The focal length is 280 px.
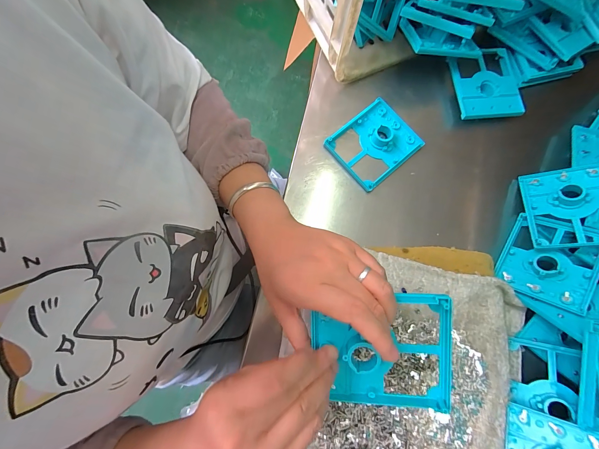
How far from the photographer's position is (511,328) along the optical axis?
0.375 metres

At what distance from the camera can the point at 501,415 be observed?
1.063 feet

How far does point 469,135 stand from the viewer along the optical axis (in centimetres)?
42.7

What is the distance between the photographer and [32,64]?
5.75 inches

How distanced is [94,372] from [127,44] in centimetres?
23.0

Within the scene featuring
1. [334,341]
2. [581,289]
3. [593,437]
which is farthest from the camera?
[581,289]

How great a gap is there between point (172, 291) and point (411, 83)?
1.453ft

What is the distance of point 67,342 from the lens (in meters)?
0.183

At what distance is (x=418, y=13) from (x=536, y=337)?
44.8 centimetres

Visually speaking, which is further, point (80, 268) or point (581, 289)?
point (581, 289)

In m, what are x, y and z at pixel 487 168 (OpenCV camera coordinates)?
(0.281, -0.084, 0.423)

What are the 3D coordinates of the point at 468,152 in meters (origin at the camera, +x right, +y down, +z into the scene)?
(0.252, -0.107, 0.422)

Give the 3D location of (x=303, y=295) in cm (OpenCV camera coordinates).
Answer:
(0.3, 5.3, 21.0)

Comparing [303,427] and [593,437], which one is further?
[593,437]

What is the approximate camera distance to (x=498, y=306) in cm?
35.1

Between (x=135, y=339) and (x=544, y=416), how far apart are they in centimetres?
42.9

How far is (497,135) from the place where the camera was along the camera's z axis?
0.436 metres

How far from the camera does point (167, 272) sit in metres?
0.226

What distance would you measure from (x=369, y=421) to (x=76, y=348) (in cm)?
30.3

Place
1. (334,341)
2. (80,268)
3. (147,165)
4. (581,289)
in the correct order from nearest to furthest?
(80,268), (147,165), (334,341), (581,289)

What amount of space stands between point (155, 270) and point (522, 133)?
0.557 meters

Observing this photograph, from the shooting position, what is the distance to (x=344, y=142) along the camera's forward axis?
0.417 metres

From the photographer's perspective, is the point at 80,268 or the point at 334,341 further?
the point at 334,341
